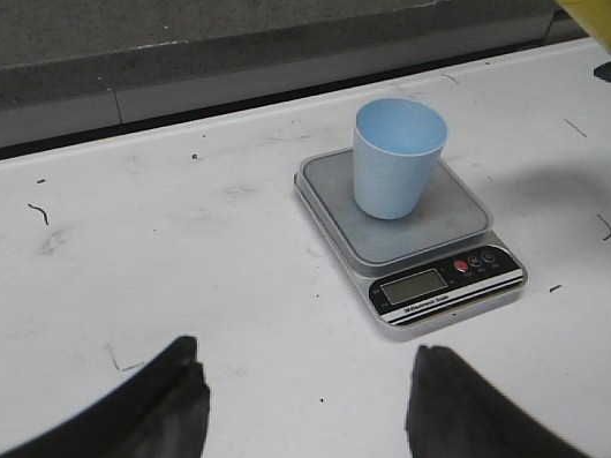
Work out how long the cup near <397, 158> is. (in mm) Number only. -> 99
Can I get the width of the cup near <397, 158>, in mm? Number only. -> 68
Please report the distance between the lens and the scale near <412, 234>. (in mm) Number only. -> 487
